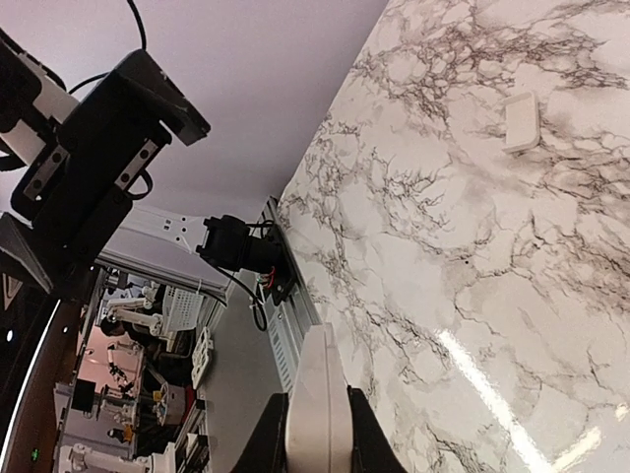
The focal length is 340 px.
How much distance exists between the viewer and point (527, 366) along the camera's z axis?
19.0 cm

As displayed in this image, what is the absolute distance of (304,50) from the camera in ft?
2.130

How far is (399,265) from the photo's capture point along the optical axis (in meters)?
0.346

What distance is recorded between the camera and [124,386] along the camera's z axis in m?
3.001

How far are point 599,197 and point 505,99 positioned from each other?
0.135 meters

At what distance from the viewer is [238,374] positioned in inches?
25.18

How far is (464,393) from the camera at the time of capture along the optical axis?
0.226 meters

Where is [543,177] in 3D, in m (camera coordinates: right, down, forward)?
(0.187, -0.044, 0.221)

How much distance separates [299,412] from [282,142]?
27.70 inches

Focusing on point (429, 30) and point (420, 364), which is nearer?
point (420, 364)

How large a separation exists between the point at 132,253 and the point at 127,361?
3.213m

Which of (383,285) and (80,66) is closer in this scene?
(383,285)

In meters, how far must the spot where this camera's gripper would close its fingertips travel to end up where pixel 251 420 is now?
0.518

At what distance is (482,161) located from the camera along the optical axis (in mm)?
284

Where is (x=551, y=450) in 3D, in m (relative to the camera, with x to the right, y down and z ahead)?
(0.157, 0.139, 0.147)

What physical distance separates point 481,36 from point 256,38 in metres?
0.463

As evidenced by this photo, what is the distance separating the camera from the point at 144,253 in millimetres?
790

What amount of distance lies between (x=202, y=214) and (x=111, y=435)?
333.4 cm

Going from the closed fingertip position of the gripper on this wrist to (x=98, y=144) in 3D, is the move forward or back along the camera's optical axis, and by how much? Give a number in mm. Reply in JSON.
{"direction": "forward", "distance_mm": 74}

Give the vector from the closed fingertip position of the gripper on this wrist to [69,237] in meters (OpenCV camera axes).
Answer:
(-0.145, -0.049, 0.076)

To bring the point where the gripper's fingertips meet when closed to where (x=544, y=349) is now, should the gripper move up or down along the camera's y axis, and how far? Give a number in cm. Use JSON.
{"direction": "down", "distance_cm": 2.7}

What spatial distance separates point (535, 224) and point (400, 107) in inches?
10.81

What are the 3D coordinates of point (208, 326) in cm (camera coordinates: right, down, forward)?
(-29.7, 27.6, 96.3)

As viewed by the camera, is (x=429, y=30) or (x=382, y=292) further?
(x=429, y=30)

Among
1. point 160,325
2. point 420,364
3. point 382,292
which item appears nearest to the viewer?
point 420,364

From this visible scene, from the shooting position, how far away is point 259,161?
739mm

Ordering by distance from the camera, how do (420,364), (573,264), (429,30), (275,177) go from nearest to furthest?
1. (573,264)
2. (420,364)
3. (429,30)
4. (275,177)
